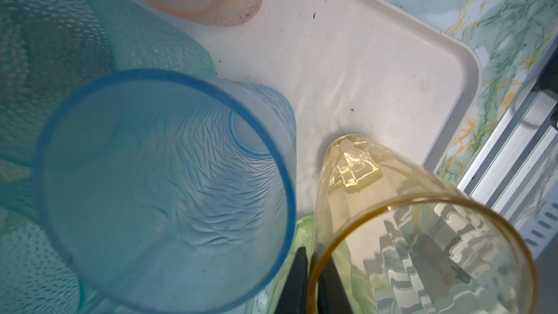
| gripper-frame offset to the tray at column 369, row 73 | 55 mm to the right, 45 mm up, 135 mm forward |
